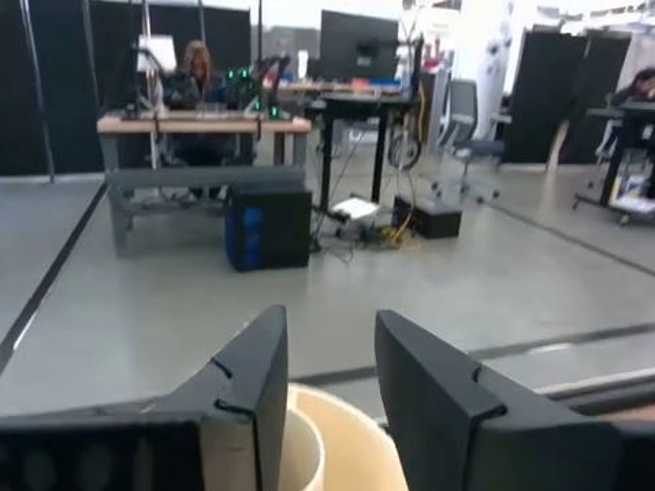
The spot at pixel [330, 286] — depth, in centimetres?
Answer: That's 248 centimeters.
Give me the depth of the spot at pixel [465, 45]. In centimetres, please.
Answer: Around 489 centimeters.
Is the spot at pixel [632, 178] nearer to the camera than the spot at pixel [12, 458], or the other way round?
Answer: The spot at pixel [12, 458] is nearer the lens.
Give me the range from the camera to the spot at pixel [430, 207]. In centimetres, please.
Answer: Roughly 336 centimeters.
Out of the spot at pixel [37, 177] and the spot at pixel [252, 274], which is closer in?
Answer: Pretty sure it's the spot at pixel [252, 274].
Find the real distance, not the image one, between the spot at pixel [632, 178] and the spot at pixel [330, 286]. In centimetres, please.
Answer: About 324 centimeters, straight-line.
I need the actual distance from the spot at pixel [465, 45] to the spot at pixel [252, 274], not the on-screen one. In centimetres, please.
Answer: ~382 centimeters
